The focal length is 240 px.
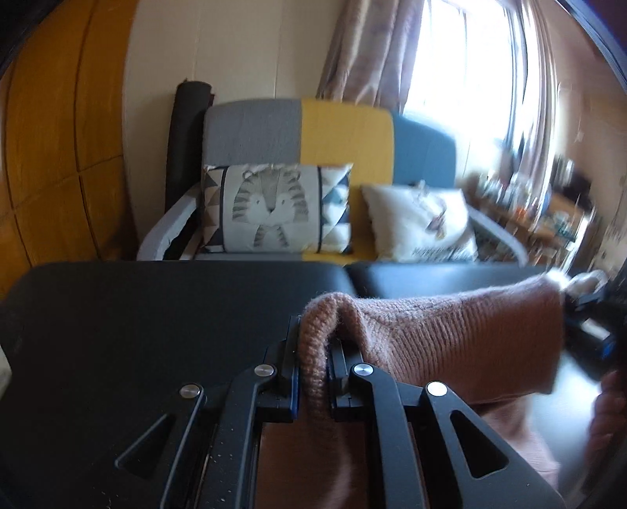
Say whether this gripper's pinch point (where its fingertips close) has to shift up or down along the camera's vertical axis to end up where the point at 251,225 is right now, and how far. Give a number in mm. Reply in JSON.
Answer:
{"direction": "up", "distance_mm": 151}

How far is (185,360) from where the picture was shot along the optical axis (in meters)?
0.244

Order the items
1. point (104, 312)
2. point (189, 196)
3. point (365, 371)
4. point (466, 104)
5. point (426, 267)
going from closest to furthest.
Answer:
point (365, 371) < point (104, 312) < point (426, 267) < point (189, 196) < point (466, 104)

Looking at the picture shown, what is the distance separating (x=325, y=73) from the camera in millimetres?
841

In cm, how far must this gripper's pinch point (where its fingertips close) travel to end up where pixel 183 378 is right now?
19.5

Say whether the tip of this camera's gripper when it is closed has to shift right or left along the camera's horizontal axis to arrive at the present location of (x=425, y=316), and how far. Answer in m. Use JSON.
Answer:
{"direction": "right", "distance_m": 0.072}

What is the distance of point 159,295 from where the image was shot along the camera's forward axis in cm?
33.0

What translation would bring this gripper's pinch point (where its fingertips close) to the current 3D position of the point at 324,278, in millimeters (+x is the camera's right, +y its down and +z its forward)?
(26, -9, 270)

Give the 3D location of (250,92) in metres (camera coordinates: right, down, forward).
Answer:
(-0.260, -0.757, 0.859)

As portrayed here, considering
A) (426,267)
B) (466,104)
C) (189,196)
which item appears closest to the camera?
(426,267)

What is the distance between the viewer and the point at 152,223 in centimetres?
109.6

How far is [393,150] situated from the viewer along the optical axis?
85.1 centimetres

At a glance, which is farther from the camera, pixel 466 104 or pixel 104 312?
pixel 466 104

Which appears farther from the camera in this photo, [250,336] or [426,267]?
[426,267]

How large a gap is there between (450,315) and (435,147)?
1.042 meters

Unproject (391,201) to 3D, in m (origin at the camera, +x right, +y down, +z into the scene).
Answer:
(0.290, -0.216, 0.799)

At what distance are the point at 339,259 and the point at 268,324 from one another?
531 mm

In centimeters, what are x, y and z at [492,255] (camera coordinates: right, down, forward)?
(80.0, -3.0, 82.9)

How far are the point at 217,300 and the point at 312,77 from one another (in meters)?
1.047

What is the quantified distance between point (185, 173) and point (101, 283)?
636 mm

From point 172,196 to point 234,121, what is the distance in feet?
1.289

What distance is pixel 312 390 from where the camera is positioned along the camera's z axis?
0.271 ft

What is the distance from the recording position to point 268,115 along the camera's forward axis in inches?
29.81

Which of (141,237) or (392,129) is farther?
(141,237)

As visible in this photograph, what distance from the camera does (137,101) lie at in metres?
0.746

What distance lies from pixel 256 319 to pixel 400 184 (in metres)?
0.826

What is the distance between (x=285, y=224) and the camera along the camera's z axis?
0.755 meters
